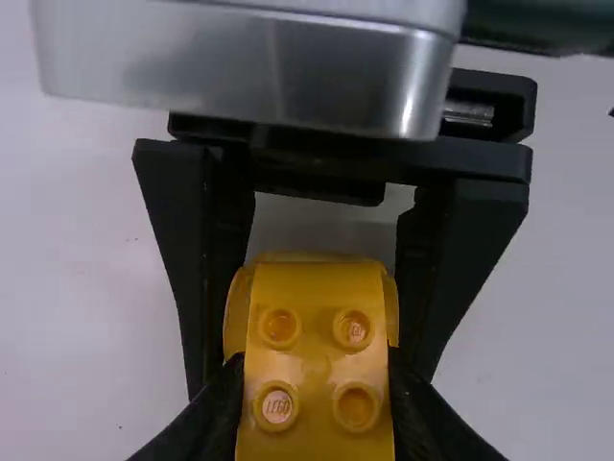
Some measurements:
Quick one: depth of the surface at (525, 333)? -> about 14.5 cm
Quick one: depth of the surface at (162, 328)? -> about 14.7 cm
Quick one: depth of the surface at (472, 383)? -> about 13.6 cm
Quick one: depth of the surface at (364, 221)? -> about 16.9 cm
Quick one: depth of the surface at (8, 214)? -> about 17.2 cm
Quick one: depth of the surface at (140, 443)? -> about 12.8 cm
